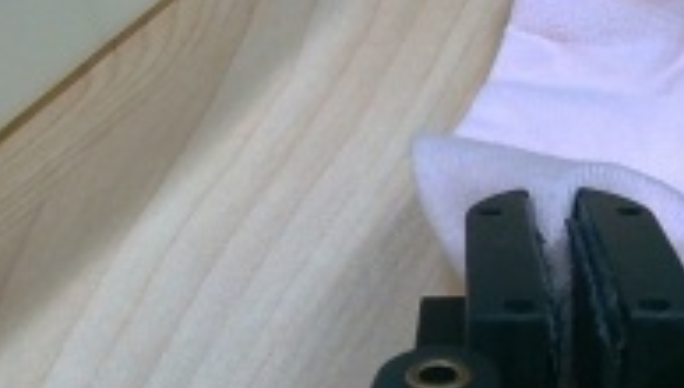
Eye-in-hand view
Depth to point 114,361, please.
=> I'd say 16.8 cm.
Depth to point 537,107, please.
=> I'd say 18.9 cm.
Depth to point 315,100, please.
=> I'd say 20.4 cm.
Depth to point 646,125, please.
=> I'd say 18.1 cm.
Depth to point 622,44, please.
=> I'd say 19.8 cm.
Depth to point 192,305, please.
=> I'd say 17.4 cm.
